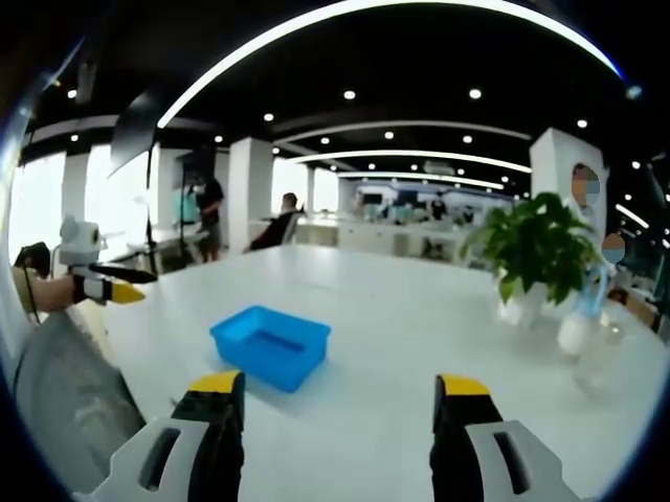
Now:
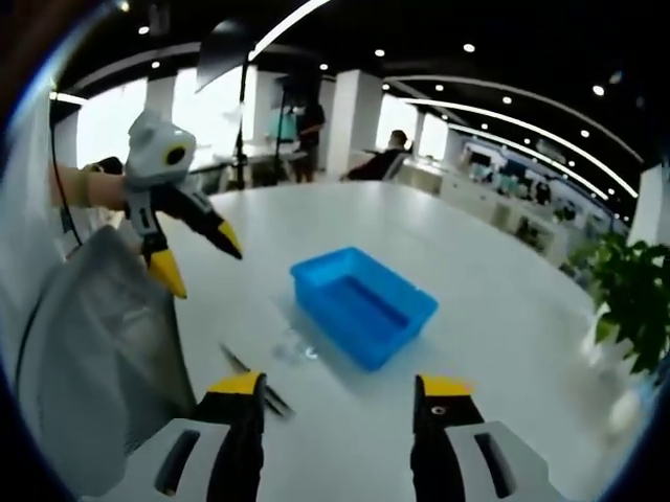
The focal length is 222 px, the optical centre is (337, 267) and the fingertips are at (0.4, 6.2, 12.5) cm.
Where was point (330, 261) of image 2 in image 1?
[240, 320]
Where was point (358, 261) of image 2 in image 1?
[263, 316]
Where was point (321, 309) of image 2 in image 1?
[242, 356]
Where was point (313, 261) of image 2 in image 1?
[227, 322]
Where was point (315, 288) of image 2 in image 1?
[233, 342]
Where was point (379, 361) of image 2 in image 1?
[296, 384]
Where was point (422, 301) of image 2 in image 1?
[317, 330]
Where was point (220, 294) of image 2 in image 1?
[157, 363]
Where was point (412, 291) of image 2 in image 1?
[309, 325]
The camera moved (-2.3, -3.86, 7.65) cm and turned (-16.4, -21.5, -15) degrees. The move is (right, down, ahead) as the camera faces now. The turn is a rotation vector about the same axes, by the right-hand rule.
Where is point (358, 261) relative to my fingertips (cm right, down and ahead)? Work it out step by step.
Same point in image 1: (263, 316)
Lens distortion: small
Without the rotation = (263, 316) rotated by (16.4, 21.5, 15) degrees = (348, 242)
Disparity in y = 242 - 261 = -19 px
Pixels from centre = 242 - 267 = -25 px
Depth = (focal length * move down - pixels from centre * move ahead) / disparity = (222 * (-3.86) - (-25) * 7.65) / (-19) = (-856.92 - (-191.25)) / (-19) = -665.67 / (-19) = 35.0 cm
Right of the camera = (x - centre x) * depth / focal length = (358 - 337) * 35.0 / 222 = 3.3 cm
Down from the camera = (y - centre y) * depth / focal length = (261 - 267) * 35.0 / 222 = -0.9 cm
Offset = (right, down, depth) - fingertips = (3.3, -0.9, 35.0) - (0.4, 6.2, 12.5) = (2.9, -7.1, 22.5) cm
Between the fingers? no
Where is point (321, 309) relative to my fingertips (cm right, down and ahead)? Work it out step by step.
Same point in image 1: (242, 356)
Lens distortion: too large to triangulate
Depth ~ 26.5 cm
Right of the camera = (x - centre x) * depth / focal length = (321 - 337) * 26.5 / 222 = -1.9 cm
Down from the camera = (y - centre y) * depth / focal length = (309 - 267) * 26.5 / 222 = 5.0 cm
Offset = (right, down, depth) - fingertips = (-1.9, 5.0, 26.5) - (0.4, 6.2, 12.5) = (-2.3, -1.2, 14.0) cm
Between the fingers? no
